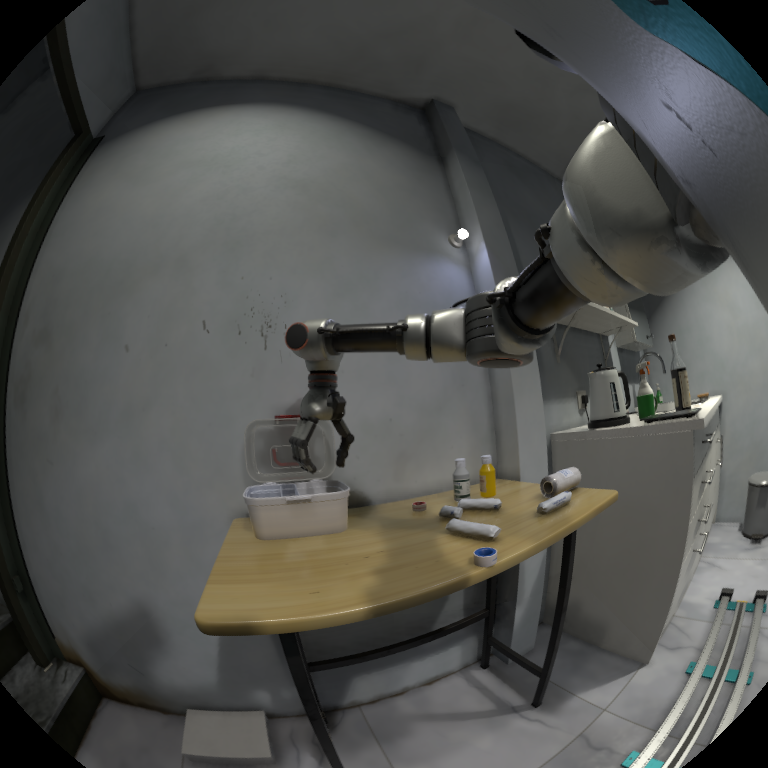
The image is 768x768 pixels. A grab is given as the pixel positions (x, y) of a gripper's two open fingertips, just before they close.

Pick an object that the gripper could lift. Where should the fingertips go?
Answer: [[466, 561], [503, 559]]

